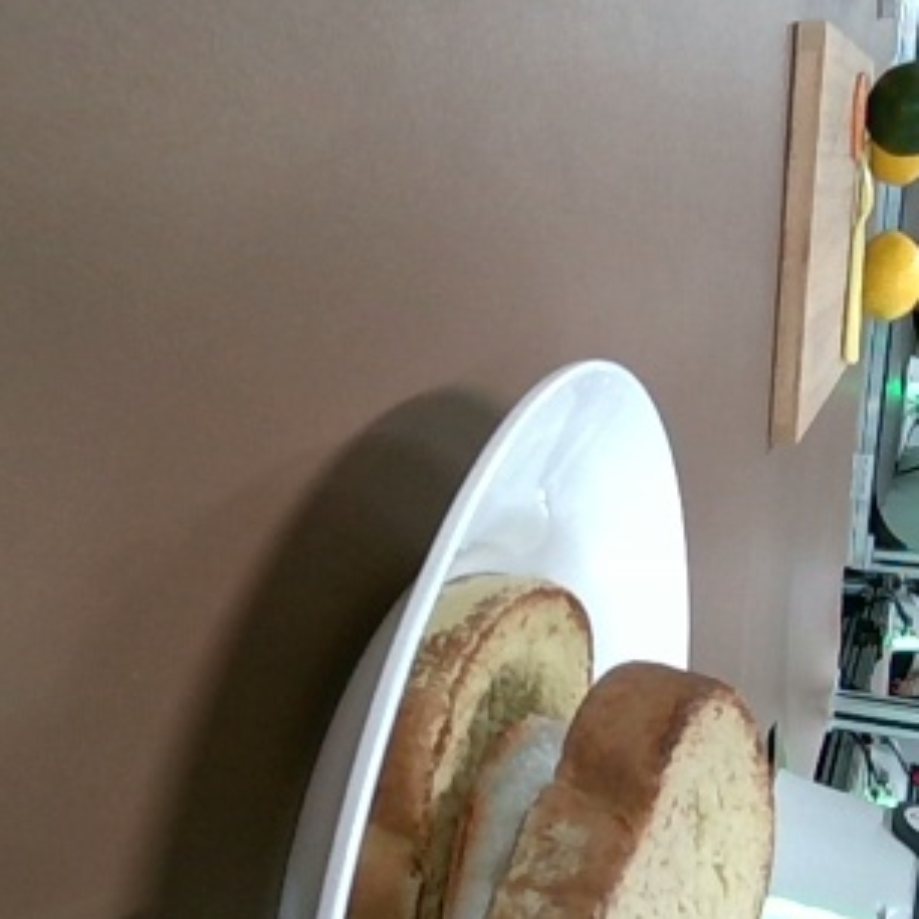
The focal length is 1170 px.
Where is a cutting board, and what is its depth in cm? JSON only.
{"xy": [818, 176], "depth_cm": 66.6}
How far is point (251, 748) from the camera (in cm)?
18.5
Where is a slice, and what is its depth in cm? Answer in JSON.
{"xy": [643, 851], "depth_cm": 19.1}
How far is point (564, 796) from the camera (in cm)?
19.3
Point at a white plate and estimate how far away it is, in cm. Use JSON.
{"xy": [570, 498], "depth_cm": 25.8}
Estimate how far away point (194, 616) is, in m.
0.166
